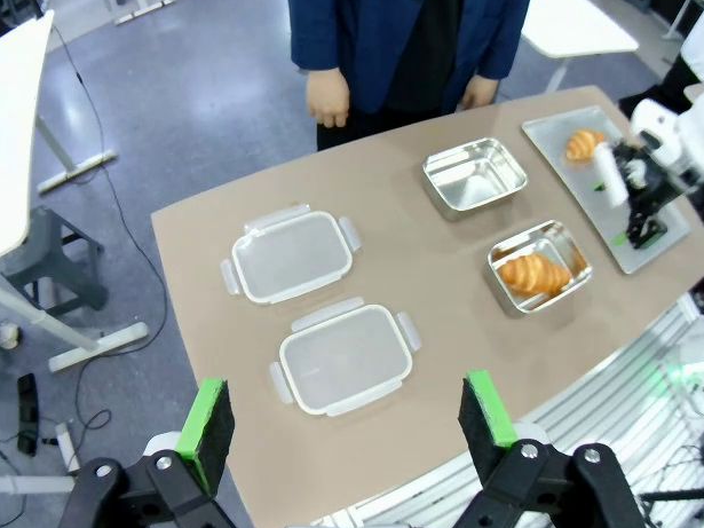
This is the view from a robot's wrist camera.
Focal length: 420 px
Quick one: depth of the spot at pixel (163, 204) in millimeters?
1766 millimetres
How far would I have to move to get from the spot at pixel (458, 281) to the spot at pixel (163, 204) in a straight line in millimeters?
1532 millimetres
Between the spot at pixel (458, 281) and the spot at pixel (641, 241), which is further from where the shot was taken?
the spot at pixel (458, 281)
